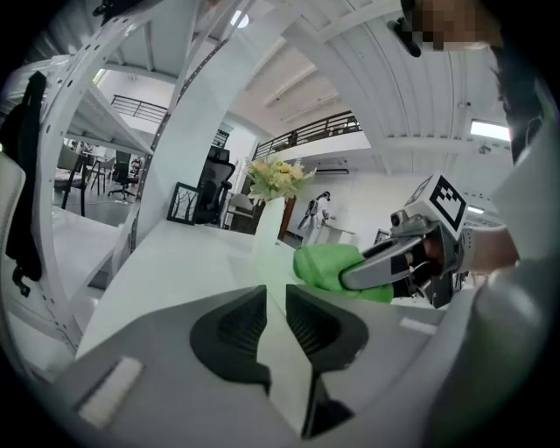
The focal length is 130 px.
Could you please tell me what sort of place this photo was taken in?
An indoor workshop or lab-like space
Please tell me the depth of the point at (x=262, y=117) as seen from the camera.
roughly 501 centimeters
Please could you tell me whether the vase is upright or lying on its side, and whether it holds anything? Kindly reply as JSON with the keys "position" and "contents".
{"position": "upright", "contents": "flowers"}
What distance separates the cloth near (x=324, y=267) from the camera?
roughly 14 centimeters
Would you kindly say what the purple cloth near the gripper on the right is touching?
The cloth is green, not purple; it's touching that gripper.
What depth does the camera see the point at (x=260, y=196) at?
roughly 40 centimeters
